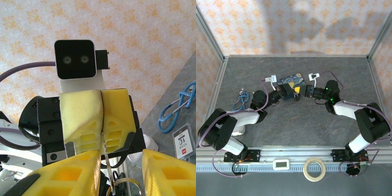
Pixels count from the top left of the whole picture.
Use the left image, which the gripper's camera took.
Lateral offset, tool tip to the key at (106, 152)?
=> left: 0.5 inches
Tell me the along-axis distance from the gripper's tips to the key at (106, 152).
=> 1.0 inches
